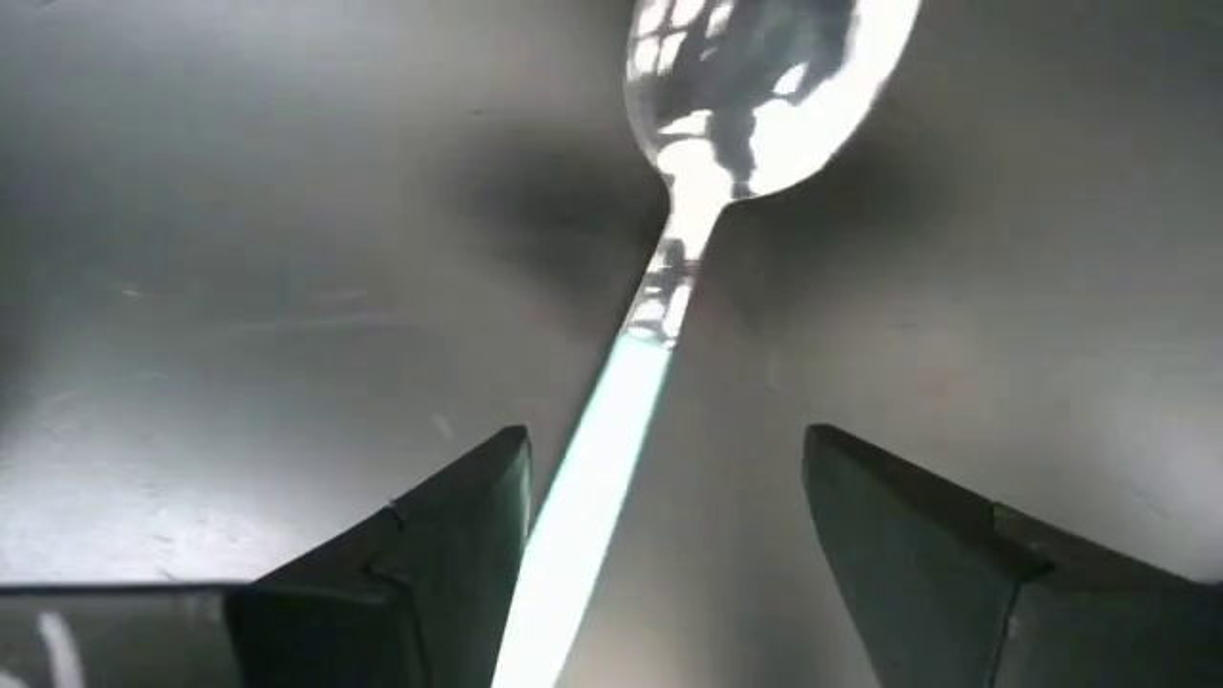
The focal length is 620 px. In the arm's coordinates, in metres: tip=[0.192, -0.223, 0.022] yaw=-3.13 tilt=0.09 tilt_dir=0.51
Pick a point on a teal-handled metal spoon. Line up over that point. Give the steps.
Teal-handled metal spoon: at (658, 314)
Spot straight below the gripper: (673, 377)
Gap right in the picture ~ -0.004 m
Gap up in the picture ~ 0.015 m
Picture right, in the arm's axes = (cos(yaw), sin(yaw)) = (cos(-3.13), sin(-3.13)) = (-1.000, -0.012)
Picture up, in the arm's axes = (-sin(yaw), cos(yaw)) = (0.012, -1.000)
Move = gap right * picture right + gap up * picture up = -0.004 * (-1.000, -0.012) + 0.015 * (0.012, -1.000) = (0.004, -0.015) m
Goal = tip + move = (0.192, -0.223) + (0.004, -0.015) = (0.196, -0.238) m
Distance to move = sqrt(0.004**2 + (-0.015)**2) = 0.016 m
Lined up before the move (within 0.02 m)? 0.016 < 0.02, so yes
